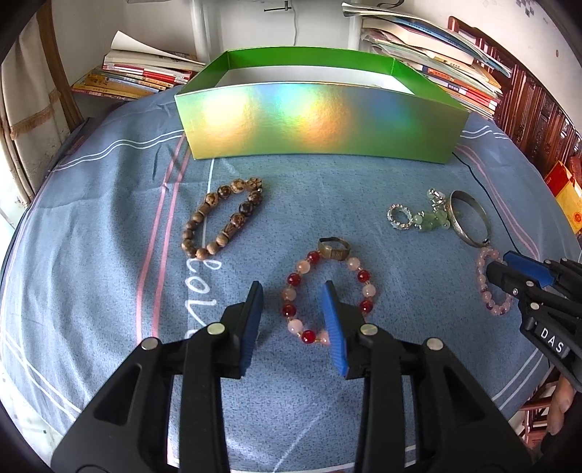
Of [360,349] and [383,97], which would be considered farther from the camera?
[383,97]

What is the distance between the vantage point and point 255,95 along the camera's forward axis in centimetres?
14.9

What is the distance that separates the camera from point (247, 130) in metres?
0.176

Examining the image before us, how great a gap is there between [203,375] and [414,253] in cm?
14.9

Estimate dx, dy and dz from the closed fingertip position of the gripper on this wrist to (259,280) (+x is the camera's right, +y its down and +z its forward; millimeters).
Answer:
(-19, -5, 4)

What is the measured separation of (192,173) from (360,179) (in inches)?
6.00

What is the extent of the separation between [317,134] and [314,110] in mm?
25

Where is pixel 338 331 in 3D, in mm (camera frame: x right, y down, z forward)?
(18, 39, 78)

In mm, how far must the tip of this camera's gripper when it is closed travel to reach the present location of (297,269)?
14

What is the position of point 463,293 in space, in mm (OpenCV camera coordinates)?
(126, 46, 122)

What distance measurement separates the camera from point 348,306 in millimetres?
94

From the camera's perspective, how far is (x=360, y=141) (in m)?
0.186

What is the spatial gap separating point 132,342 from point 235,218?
0.112 meters

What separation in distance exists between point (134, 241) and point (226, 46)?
0.528m

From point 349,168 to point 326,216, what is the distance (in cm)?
6.1

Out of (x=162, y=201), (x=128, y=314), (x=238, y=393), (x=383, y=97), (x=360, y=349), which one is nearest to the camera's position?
(x=360, y=349)

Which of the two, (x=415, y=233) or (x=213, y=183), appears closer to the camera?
(x=415, y=233)

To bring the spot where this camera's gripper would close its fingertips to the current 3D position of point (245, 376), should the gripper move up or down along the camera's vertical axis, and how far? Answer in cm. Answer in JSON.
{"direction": "down", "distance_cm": 4.3}

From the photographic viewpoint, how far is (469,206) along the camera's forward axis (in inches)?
6.71

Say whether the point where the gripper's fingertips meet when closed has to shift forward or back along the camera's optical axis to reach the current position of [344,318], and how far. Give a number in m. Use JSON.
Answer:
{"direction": "back", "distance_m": 0.045}

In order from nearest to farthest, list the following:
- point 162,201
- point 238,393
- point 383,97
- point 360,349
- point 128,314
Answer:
point 360,349, point 238,393, point 128,314, point 383,97, point 162,201

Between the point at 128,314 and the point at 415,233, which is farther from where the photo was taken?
the point at 415,233

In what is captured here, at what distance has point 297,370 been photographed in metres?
0.103

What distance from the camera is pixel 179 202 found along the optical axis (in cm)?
16.9

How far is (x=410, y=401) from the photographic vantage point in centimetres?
8.6

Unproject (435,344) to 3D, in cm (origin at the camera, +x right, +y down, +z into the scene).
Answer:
(5.3, 4.2, 6.2)

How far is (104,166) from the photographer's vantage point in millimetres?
210
